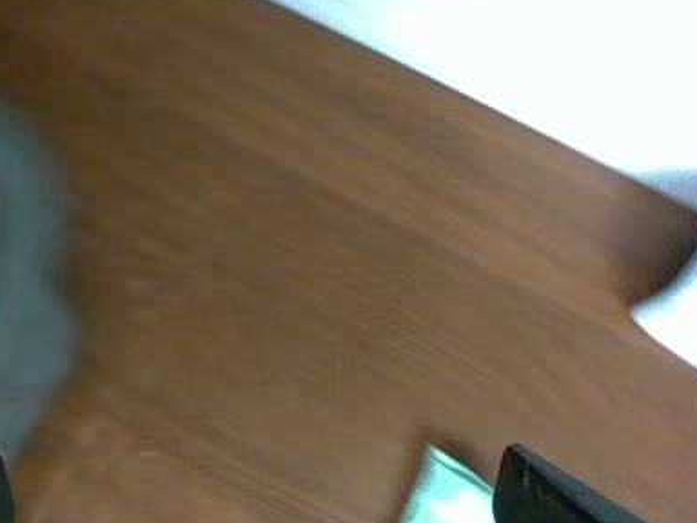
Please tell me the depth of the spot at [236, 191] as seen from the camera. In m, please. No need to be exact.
0.52 meters.
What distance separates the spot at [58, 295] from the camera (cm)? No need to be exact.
46 centimeters.
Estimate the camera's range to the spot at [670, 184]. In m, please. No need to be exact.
0.60 meters.
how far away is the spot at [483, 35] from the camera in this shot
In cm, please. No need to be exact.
52 centimeters.
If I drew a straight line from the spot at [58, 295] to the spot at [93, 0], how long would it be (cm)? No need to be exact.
29 centimeters.
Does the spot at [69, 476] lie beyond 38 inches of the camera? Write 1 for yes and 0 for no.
0
